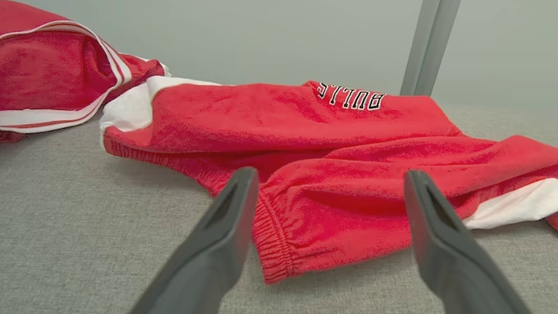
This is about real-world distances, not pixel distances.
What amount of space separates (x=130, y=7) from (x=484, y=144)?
64.7 cm

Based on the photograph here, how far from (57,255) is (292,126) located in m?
0.166

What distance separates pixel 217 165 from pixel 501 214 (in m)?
0.197

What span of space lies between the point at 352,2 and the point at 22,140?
0.555m

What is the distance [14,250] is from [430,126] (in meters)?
0.287

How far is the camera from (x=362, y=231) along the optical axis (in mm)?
209

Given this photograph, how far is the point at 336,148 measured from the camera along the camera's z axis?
253 mm

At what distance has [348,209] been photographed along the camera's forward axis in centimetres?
21.7

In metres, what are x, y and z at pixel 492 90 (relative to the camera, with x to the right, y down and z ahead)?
(0.459, -0.144, 0.746)

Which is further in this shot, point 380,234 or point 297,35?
point 297,35

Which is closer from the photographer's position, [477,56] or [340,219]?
[340,219]

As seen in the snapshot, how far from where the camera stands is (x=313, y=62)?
72.6 centimetres

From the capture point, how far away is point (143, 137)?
0.800ft

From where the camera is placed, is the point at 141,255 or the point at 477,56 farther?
the point at 477,56

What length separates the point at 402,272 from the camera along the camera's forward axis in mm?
216

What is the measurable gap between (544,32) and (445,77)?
0.205 m

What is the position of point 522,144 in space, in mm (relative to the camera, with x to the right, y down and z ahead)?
(187, -10, 265)

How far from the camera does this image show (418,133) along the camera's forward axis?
10.59 inches

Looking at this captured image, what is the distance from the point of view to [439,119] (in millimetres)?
283

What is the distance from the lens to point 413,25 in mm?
679

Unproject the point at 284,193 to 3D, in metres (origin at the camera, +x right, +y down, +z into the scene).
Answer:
(0.004, 0.021, 0.213)

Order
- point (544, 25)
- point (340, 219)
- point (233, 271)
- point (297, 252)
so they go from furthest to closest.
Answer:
point (544, 25) → point (340, 219) → point (297, 252) → point (233, 271)

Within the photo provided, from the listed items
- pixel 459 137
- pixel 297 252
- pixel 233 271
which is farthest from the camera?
pixel 459 137
